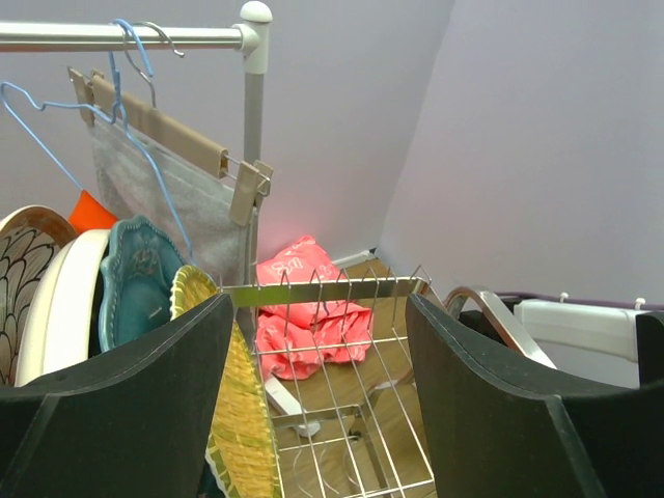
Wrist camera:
- is the teal plate at (139, 269) on the gripper's right side
- No.
- What's the fingertip-to-target distance if the target is the yellow patterned plate at (241, 455)? Roughly is fine.
- 0.18 metres.
- If the gripper moves 0.06 metres in the direction it points, is it still short of the teal plate at (139, 269), or not?
- Yes.
